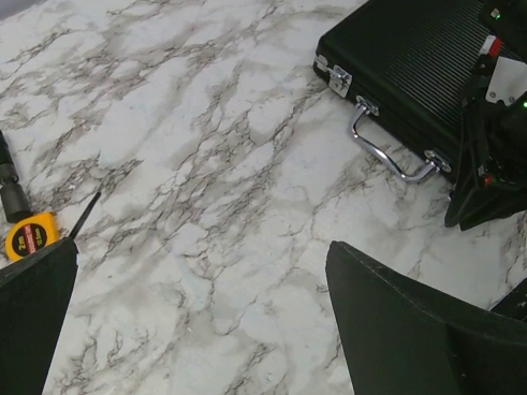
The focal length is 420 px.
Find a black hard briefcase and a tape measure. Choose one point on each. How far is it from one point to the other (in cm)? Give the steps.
Black hard briefcase: pixel (400, 57), depth ≈ 49.2 cm
Tape measure: pixel (35, 232), depth ≈ 47.0 cm
Difference across the image ≈ 46.7 cm
Depth difference = 49.2 − 47.0 = 2.2 cm
Straight-line distance = √(difference across the image² + depth difference²) = √(46.7² + 2.2²) = 46.8 cm
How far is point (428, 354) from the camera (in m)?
0.079
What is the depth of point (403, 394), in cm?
9.0
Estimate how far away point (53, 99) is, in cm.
56.7
